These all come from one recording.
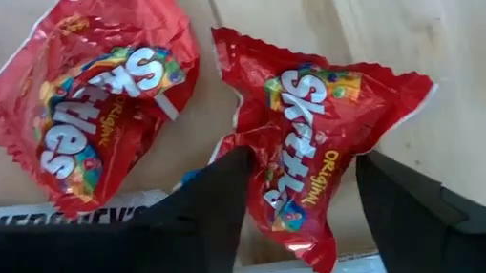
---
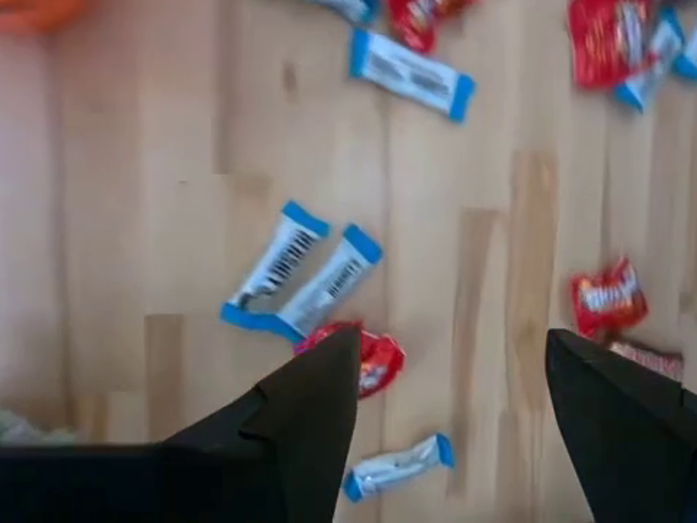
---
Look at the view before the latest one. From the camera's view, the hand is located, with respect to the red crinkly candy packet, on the right.
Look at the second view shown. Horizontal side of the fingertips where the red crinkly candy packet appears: right
